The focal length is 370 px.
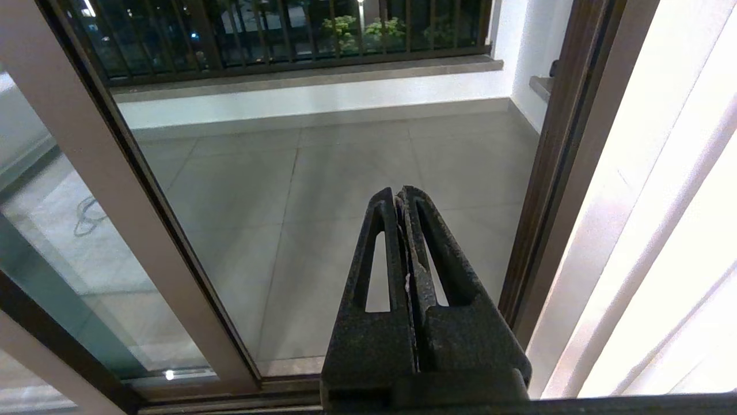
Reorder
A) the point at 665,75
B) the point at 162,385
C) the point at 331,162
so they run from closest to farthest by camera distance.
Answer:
the point at 665,75, the point at 162,385, the point at 331,162

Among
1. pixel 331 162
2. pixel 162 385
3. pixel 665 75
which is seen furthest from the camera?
pixel 331 162

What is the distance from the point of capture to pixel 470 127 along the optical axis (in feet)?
6.24

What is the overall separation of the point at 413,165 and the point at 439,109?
51.6 cm

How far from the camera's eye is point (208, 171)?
1.73 metres

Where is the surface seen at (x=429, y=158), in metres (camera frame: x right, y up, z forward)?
(0.280, 0.233, 1.727)

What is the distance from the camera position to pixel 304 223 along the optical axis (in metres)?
1.44

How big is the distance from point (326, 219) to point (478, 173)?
69.9cm

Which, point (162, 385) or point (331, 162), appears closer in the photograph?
point (162, 385)

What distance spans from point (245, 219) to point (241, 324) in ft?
1.56

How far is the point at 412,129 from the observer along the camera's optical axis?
1912mm

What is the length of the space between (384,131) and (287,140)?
50.0cm

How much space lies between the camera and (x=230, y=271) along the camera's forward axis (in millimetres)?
1282

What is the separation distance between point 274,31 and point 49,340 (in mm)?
1711

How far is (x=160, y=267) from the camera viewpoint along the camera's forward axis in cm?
65.1

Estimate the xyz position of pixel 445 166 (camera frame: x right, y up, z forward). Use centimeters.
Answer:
(34.3, 19.1, 168.1)

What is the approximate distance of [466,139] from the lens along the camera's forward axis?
182.0 centimetres

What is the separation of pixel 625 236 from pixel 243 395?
3.131ft

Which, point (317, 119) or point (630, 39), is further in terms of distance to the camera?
point (317, 119)

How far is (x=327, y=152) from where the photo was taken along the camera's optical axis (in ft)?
5.87

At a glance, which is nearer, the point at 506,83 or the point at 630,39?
the point at 630,39

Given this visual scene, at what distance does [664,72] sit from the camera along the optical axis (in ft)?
1.42

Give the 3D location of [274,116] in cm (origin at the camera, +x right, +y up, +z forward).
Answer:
(-51.8, 50.0, 200.8)
